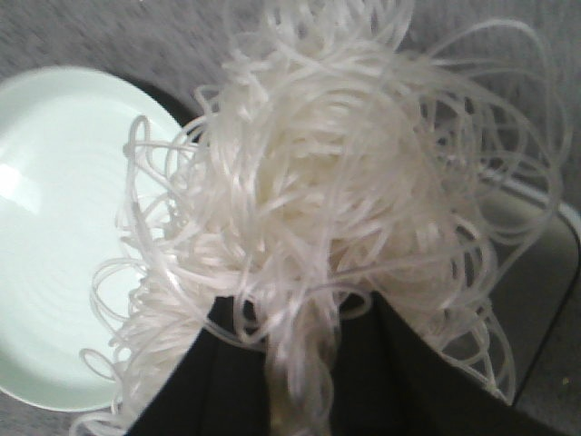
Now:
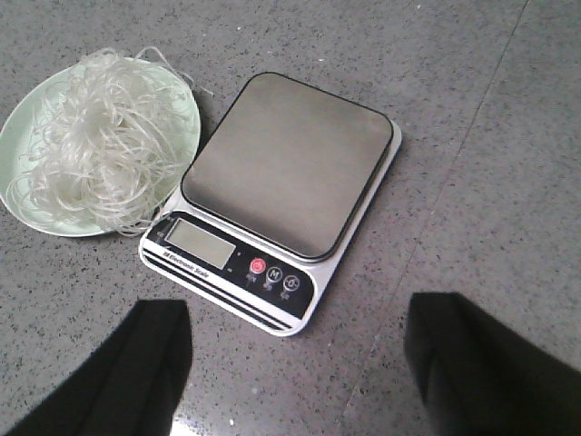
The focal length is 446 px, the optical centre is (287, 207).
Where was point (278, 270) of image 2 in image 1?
out of view
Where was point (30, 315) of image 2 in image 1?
out of view
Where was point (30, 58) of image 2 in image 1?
out of view
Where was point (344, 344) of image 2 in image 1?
out of view
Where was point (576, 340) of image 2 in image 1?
out of view
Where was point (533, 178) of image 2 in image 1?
out of view
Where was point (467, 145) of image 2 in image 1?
out of view
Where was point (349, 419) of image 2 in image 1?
out of view
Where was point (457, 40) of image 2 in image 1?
out of view
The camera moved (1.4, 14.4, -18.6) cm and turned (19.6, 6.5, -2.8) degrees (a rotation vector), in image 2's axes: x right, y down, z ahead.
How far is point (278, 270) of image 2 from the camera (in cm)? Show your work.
Same point in image 1: out of view, so can't triangulate
Estimated depth ≈ 34.2 cm
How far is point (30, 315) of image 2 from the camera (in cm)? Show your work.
Same point in image 1: out of view, so can't triangulate
Estimated depth ≈ 36.2 cm
